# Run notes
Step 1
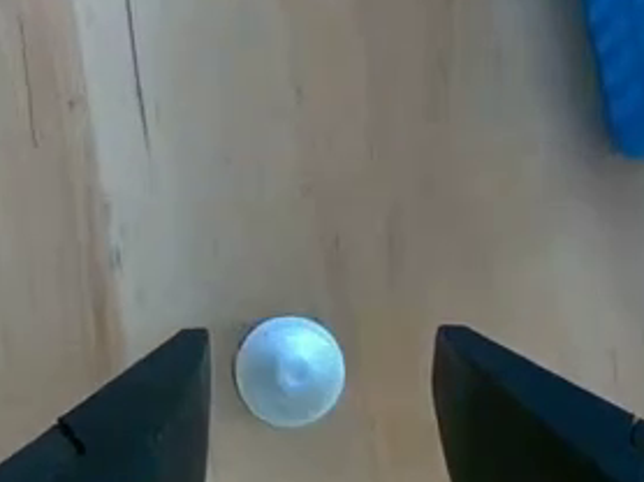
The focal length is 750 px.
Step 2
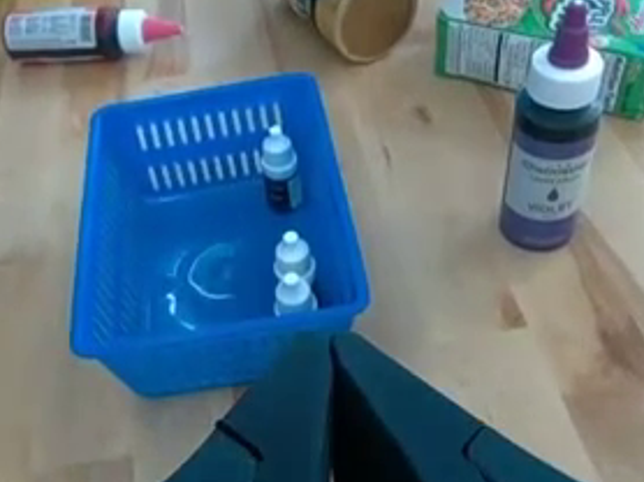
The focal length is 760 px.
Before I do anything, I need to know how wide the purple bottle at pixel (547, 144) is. 1.3 in
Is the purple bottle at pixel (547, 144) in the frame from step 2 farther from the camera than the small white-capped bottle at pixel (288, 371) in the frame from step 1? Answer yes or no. Yes
